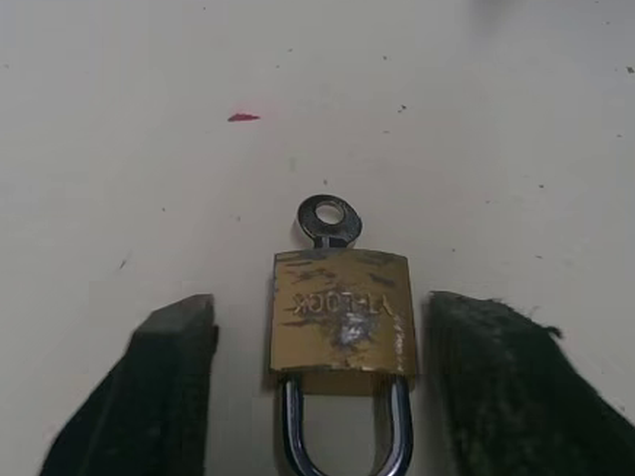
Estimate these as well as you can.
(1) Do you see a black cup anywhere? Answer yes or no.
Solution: no
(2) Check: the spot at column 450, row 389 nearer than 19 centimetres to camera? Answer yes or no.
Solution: yes
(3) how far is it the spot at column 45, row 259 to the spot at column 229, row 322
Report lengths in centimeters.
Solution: 3.9 centimetres
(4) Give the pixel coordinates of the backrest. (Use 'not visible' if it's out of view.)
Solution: not visible
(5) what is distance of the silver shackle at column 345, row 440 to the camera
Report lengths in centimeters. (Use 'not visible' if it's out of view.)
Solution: 9.2 centimetres
